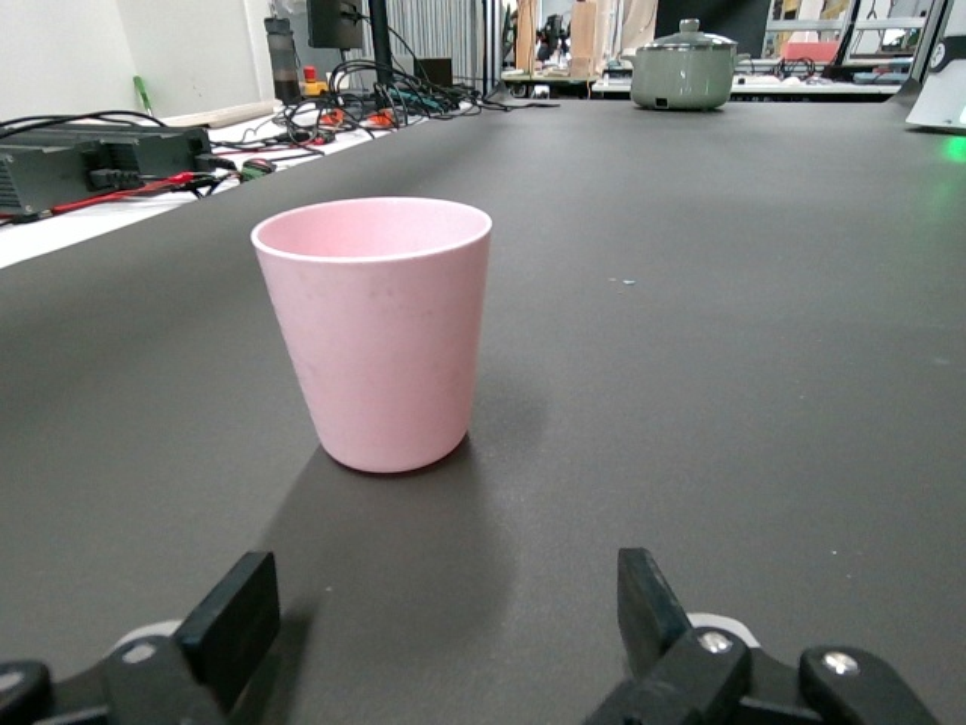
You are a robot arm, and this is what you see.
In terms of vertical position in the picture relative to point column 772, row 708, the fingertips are further up.
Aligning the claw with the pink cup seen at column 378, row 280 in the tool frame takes 20 mm to the left and 87 mm up.
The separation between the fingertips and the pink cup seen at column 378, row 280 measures 89 mm.
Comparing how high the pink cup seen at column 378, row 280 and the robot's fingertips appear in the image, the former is higher.
